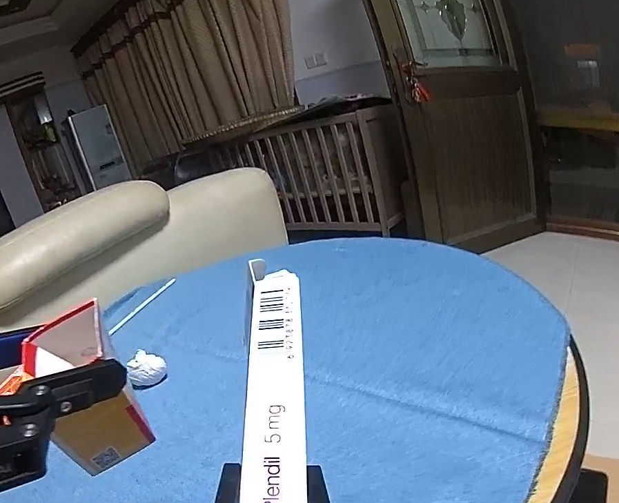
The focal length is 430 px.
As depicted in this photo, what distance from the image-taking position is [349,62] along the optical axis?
272.8cm

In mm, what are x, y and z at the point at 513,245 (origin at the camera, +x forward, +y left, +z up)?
(2272, -1176, 95)

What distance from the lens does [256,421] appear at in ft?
0.336

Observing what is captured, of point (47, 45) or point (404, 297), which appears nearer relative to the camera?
point (404, 297)

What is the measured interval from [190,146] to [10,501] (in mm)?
2679

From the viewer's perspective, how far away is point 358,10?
250.3cm

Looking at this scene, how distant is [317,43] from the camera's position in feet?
9.138

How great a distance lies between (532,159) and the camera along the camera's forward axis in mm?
2240

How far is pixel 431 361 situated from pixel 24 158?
4.709 meters

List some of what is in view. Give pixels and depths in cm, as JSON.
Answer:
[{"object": "plendil box", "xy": [272, 430], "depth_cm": 10.0}]

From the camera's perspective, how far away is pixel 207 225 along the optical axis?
1.067 m

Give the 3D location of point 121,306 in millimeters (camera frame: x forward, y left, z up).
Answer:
(847, 404, -106)

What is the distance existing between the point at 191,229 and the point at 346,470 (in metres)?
0.820

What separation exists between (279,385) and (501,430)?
0.981 ft

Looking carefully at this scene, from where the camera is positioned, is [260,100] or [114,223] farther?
[260,100]

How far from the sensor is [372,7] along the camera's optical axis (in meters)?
1.710

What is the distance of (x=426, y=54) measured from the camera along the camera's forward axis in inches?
72.86

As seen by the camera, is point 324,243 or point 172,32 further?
point 172,32
